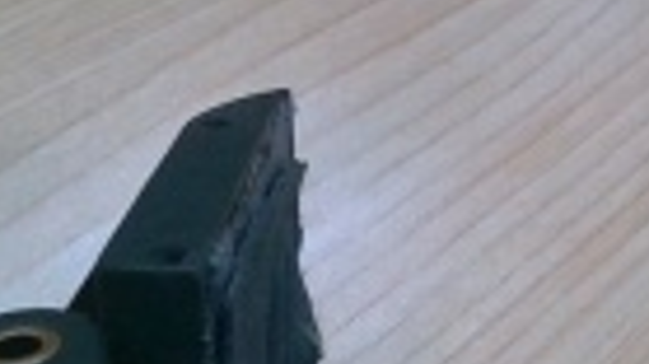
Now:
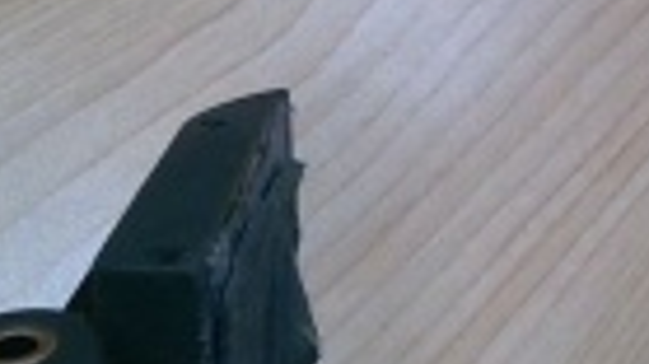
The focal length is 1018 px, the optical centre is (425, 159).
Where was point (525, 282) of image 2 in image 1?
out of view
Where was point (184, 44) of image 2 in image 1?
out of view
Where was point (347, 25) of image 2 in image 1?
out of view
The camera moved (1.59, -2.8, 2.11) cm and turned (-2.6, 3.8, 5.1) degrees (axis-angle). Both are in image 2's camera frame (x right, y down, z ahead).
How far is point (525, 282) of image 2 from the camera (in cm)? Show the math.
Same point in image 1: out of view, so can't triangulate
Estimated depth ≈ 17.4 cm
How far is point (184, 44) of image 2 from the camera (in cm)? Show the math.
Same point in image 1: out of view, so can't triangulate
Estimated depth ≈ 17.4 cm
